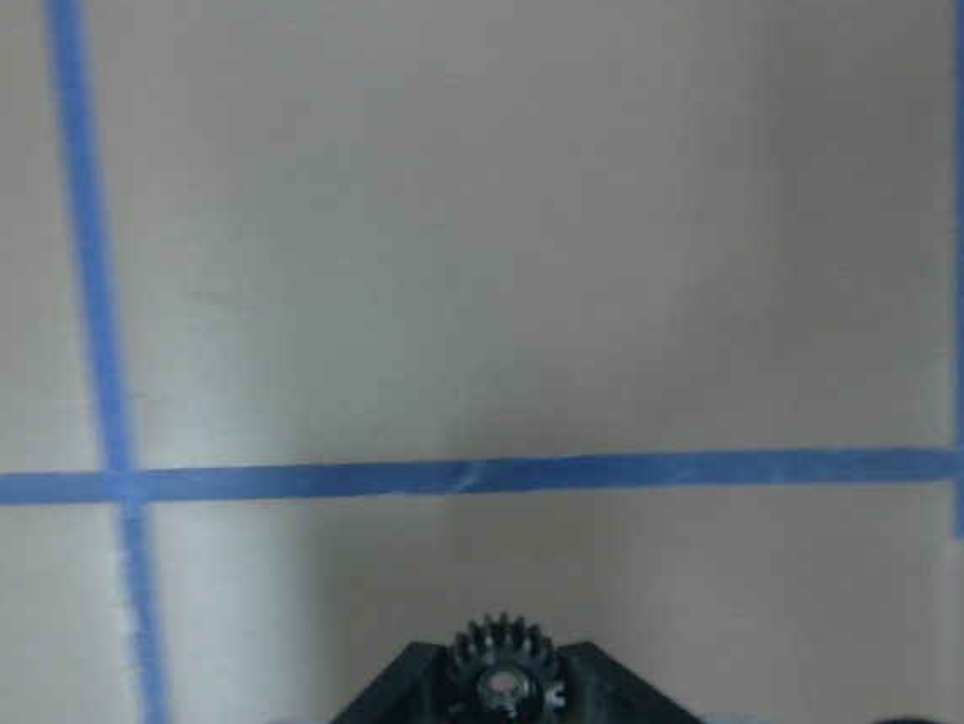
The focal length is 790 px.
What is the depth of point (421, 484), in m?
0.23
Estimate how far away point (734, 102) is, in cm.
21.1
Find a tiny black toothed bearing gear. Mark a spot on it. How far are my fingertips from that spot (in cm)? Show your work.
Where the fingertips would meet: at (497, 671), depth ≈ 16.0 cm
Tiny black toothed bearing gear: at (505, 684), depth ≈ 14.0 cm
Forward = object depth − fingertip depth = 14.0 − 16.0 = -2.0 cm
Right of the fingertips ≈ 0.0 cm
Down from the fingertips ≈ -0.5 cm
Total distance = √(forward² + right² + down²) = √((-2.0)² + 0.0² + (-0.5)²) = 2.1 cm
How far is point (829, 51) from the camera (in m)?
0.21
